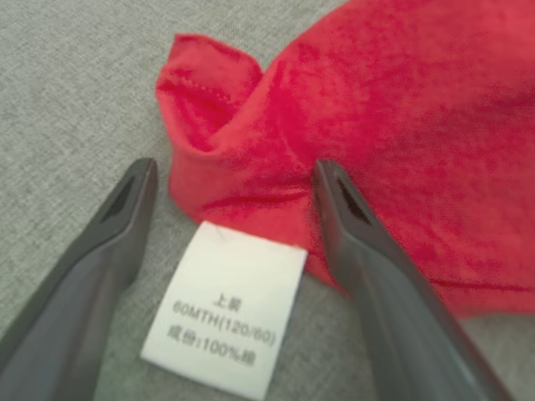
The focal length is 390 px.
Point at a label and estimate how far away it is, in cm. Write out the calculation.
Location: (223, 311)
Edge pixels: (200, 382), (248, 234)
Apparent span = √((248 - 200)² + (382 - 234)²) = 156 px
True span ≈ 3.3 cm
Depth = focal length × true span / apparent span = 390 × 3.3 / 156 = 8.2 cm
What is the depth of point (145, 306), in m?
0.09
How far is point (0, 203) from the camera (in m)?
0.11
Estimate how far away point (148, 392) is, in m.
0.08
